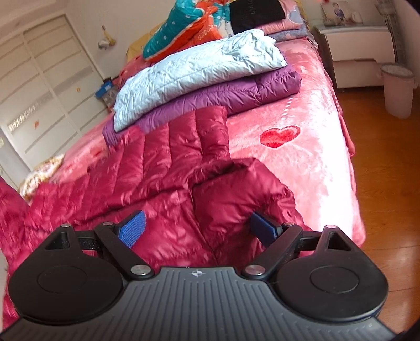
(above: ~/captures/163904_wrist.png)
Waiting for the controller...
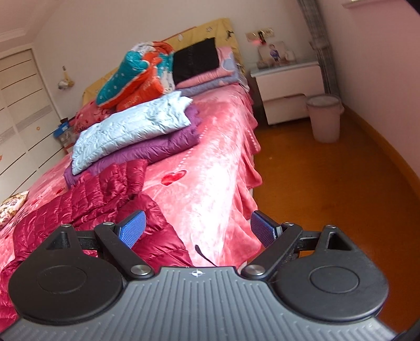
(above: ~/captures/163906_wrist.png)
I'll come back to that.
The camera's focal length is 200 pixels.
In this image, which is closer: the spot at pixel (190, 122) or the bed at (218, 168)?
the bed at (218, 168)
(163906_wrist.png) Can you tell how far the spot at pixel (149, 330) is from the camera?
34 mm
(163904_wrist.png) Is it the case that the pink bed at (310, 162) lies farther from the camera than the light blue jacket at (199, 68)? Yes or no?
no
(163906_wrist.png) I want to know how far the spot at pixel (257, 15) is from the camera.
1213 mm
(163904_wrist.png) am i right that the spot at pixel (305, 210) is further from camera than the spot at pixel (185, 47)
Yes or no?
no
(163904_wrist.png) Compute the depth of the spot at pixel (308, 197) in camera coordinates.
190 mm
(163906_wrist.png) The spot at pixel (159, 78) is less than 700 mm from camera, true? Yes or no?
no
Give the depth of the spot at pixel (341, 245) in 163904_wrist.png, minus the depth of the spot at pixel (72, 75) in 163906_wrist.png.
-1760 mm
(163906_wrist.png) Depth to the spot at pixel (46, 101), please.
2071 mm
